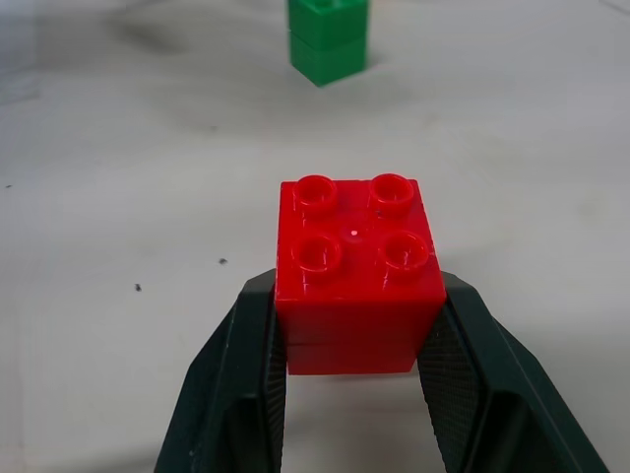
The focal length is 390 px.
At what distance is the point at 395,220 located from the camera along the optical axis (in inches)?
3.16

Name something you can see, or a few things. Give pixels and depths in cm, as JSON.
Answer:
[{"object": "red cube", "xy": [356, 277], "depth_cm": 7.2}]

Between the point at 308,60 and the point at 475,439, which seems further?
the point at 308,60

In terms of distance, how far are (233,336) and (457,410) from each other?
4.0 cm

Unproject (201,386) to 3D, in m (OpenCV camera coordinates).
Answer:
(-0.017, 0.024, 0.062)

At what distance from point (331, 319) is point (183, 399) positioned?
0.029 meters

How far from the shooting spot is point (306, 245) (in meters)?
0.073

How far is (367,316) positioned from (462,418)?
2.3cm

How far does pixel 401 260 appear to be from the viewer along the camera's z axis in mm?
75

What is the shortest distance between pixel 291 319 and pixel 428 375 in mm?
31

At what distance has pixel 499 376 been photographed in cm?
6.0

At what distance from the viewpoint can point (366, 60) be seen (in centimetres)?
20.6

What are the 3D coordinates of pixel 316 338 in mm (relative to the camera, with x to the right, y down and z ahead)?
(1, 21, 79)

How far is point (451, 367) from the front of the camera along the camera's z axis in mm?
68

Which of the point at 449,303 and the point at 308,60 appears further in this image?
the point at 308,60

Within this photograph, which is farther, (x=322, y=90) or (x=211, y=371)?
(x=322, y=90)

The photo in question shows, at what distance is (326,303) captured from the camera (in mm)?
70

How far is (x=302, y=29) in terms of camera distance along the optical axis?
7.51 inches
